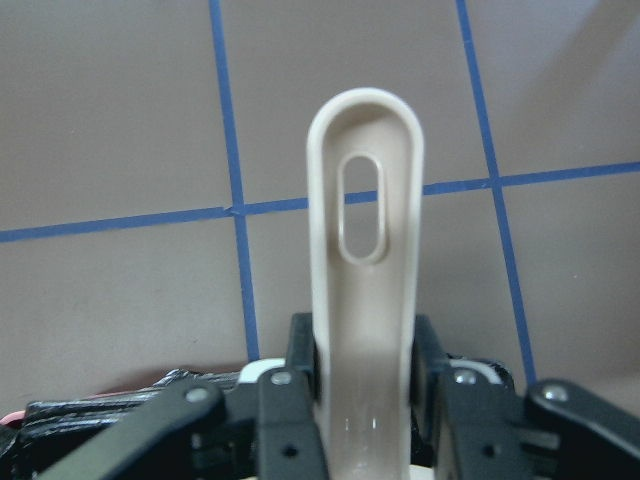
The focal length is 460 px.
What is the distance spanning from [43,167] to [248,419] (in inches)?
14.78

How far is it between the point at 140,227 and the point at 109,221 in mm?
26

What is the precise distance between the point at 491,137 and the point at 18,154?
41.8cm

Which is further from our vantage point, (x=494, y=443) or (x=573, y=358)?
(x=573, y=358)

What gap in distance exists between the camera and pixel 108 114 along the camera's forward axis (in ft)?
1.328

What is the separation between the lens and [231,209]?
40.0 cm

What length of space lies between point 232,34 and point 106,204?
19.3cm

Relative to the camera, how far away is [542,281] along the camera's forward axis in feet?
1.354

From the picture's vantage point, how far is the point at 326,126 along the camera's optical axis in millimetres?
131

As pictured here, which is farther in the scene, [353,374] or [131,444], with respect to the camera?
[353,374]

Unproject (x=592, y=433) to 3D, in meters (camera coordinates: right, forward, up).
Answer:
(0.054, 0.093, -0.039)

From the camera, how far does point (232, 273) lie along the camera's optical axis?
0.389 m

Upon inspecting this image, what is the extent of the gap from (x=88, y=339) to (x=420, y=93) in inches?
14.10

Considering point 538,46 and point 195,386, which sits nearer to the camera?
point 195,386

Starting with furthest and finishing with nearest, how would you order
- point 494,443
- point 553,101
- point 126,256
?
point 553,101 > point 126,256 > point 494,443

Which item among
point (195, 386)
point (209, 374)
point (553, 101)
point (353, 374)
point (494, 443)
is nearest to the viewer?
point (494, 443)

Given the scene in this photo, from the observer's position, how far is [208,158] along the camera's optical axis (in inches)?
16.00

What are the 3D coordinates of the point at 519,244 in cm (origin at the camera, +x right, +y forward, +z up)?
(17.6, 41.7, -0.5)

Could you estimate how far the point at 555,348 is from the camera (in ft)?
1.324

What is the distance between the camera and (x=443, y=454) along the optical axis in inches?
3.77

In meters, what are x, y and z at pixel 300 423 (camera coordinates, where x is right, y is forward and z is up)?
(-0.005, 0.090, -0.036)

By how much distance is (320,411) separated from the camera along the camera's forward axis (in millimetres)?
140
